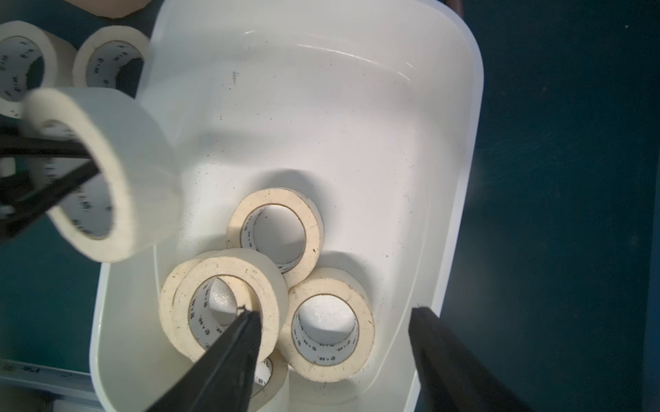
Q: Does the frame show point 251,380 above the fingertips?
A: no
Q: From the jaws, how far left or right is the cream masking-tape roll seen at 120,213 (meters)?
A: 0.134 m left
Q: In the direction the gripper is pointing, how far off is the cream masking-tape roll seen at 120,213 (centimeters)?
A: 6.4 cm
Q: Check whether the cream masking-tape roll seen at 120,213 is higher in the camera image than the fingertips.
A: yes
